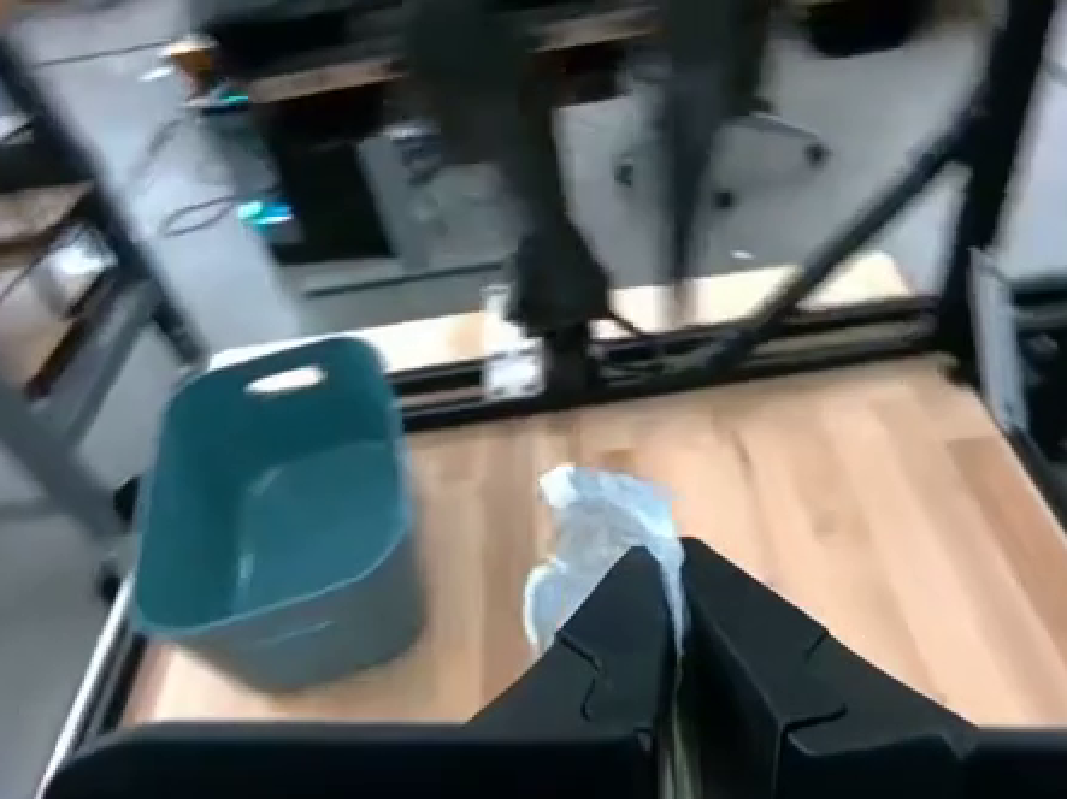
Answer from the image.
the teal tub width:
8.5 in.
